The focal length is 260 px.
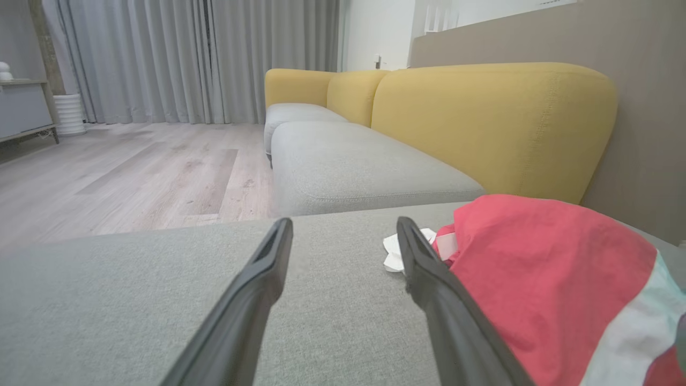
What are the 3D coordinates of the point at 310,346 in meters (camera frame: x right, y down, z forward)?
(-0.026, 0.113, 0.207)

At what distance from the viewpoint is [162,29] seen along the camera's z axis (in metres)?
2.72

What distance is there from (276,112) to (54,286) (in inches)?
74.04

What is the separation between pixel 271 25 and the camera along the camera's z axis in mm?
2977

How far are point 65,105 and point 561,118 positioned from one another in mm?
3394

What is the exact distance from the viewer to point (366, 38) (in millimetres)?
2388

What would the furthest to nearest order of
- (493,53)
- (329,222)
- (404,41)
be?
1. (404,41)
2. (493,53)
3. (329,222)

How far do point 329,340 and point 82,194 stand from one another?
165.1 centimetres

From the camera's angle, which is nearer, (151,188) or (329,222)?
(329,222)

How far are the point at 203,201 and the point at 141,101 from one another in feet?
8.54

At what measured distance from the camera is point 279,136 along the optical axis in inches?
49.34

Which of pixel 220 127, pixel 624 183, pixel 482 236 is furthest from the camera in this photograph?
pixel 220 127

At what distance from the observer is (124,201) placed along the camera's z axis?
47.96 inches

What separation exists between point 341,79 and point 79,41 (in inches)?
110.41

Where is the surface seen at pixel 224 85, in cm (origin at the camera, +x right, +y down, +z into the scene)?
(-141.3, -142.6, 309.5)

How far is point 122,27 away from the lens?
2605 mm

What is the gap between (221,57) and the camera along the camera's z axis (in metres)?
2.97

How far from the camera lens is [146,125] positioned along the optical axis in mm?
2848

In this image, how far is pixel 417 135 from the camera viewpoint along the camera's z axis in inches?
45.17

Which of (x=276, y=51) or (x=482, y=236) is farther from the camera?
(x=276, y=51)

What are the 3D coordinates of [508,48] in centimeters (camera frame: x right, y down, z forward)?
(68.0, -64.1, 104.3)

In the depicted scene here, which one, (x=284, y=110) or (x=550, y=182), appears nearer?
(x=550, y=182)

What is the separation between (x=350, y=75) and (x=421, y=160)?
1439 millimetres
